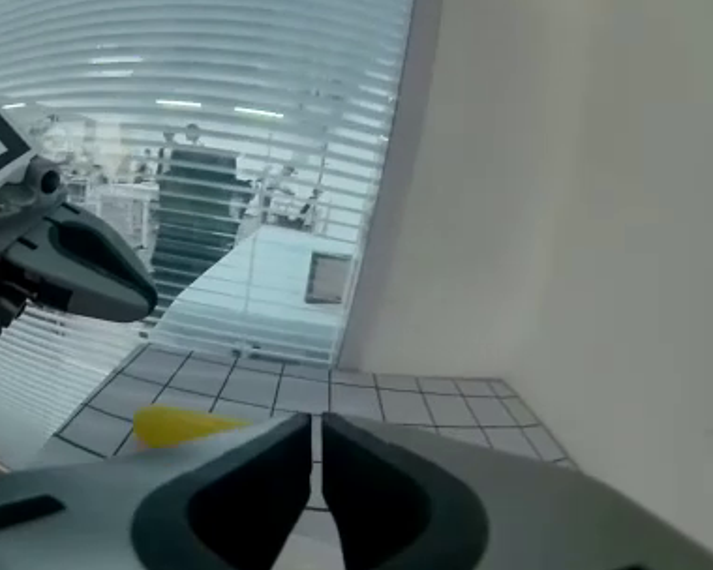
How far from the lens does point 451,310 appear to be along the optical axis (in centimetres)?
41.9

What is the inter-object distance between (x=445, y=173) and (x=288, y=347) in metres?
0.357

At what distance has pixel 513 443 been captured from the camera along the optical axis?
32.3cm

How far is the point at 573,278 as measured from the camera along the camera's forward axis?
1.226ft

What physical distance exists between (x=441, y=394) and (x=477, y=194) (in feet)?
0.950

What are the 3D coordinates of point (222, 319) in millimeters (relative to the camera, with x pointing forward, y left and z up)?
(436, 222, -59)

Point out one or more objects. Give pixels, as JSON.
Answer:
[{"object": "corn cob", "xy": [186, 424]}]

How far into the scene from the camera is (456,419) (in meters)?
0.358

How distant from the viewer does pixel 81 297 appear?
0.128 meters

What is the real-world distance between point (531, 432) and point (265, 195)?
0.503m

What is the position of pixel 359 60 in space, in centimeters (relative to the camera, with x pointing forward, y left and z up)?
(32.4, -1.2, 30.2)

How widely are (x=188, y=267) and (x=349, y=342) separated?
277mm

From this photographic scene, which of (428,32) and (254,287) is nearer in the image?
(428,32)

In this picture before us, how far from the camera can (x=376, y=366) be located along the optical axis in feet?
1.394

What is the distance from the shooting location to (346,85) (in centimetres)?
33.5

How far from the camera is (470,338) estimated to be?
44.0 cm

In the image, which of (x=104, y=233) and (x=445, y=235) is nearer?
(x=104, y=233)
